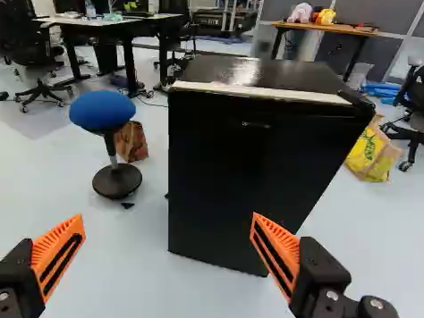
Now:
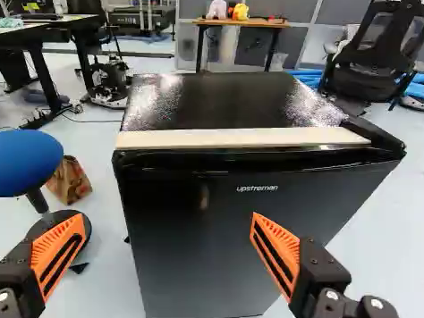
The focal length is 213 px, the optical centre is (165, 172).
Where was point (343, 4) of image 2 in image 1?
out of view
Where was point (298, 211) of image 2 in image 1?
[290, 154]
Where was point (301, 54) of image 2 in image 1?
[390, 68]
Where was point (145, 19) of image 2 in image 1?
[227, 20]
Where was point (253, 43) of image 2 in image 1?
[335, 49]
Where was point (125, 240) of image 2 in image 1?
[165, 196]
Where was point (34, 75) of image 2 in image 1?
[121, 64]
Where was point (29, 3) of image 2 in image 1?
[130, 2]
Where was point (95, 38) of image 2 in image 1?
[176, 36]
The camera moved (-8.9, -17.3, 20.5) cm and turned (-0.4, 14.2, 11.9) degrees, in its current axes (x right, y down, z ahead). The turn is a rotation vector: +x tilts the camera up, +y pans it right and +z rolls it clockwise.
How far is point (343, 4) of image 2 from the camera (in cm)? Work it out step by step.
In image 1: out of view, so can't triangulate
Depth by eye ≈ 227.7 cm
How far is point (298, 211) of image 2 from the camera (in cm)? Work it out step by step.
In image 1: (290, 154)
Lens distortion: small
Corrected for the turn = (290, 154) rotated by (0.4, -14.2, -11.9) degrees = (222, 137)
Shift in x = 222 - 298 = -76 px
Pixels from centre = 222 - 165 = 57 px
Depth = (focal length * move right - pixels from centre * move ahead) / shift = (213 * (-8.9) - 57 * 20.5) / (-76) = (-1895.7 - 1168.5) / (-76) = -3064.2 / (-76) = 40.3 cm
